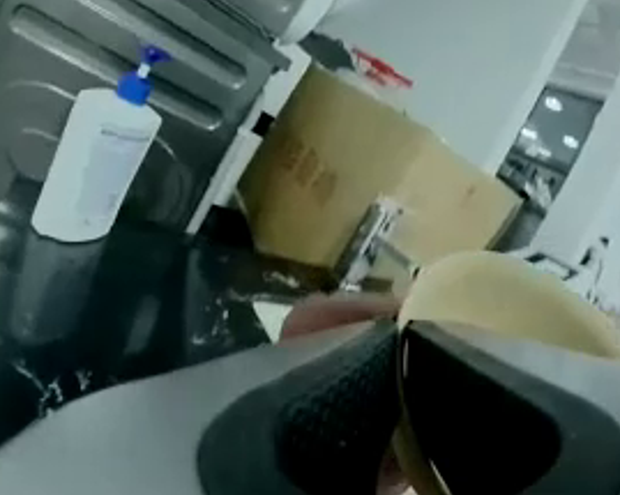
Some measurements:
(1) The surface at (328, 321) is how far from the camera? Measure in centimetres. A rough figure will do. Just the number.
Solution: 20
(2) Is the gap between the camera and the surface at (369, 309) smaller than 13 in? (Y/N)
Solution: Y
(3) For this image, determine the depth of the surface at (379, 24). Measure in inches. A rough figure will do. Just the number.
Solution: 67
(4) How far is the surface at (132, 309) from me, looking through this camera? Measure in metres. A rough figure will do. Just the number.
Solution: 0.32
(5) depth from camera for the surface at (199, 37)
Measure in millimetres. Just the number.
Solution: 561
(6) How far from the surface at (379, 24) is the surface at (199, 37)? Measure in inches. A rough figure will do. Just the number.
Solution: 62
